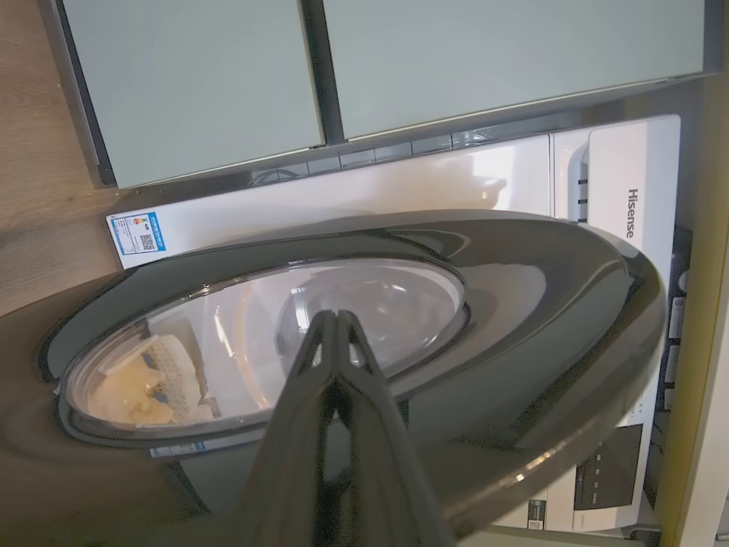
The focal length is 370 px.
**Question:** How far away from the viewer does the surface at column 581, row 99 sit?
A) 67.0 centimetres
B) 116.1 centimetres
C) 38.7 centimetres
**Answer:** C

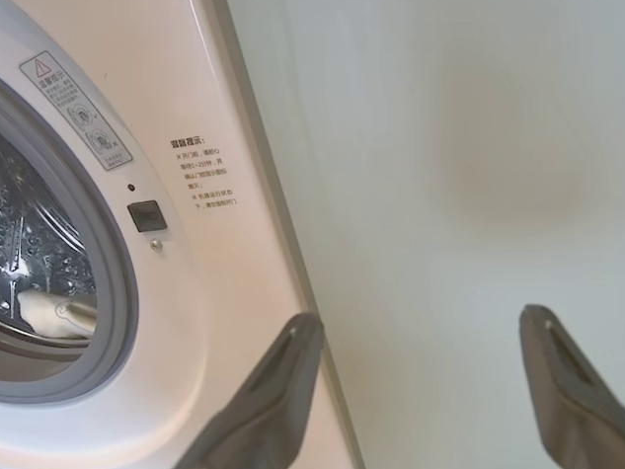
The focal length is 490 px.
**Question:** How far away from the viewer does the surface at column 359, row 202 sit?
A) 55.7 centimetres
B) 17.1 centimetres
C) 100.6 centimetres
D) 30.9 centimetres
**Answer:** D

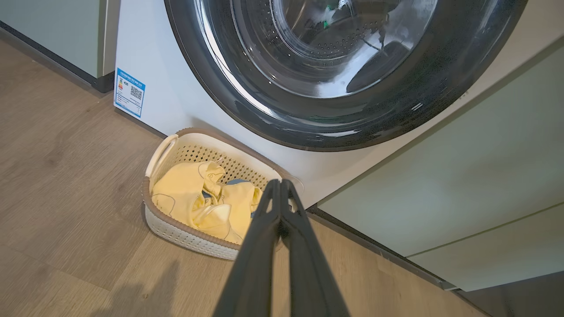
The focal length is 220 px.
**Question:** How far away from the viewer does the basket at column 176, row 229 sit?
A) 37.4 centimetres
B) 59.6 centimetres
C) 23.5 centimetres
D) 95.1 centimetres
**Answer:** A

